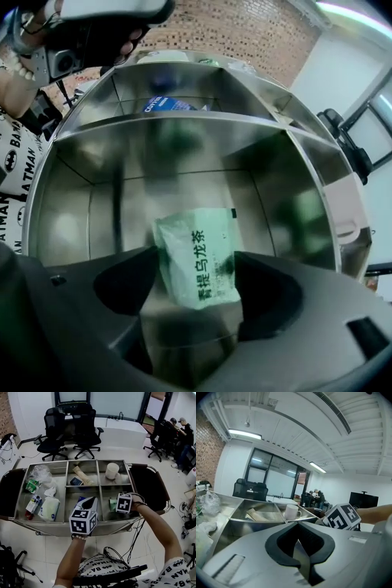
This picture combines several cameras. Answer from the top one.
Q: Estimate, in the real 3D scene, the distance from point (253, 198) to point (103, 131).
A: Approx. 17.8 centimeters.
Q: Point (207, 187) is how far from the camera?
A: Approx. 14.6 centimeters.
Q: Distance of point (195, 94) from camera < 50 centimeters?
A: Yes.
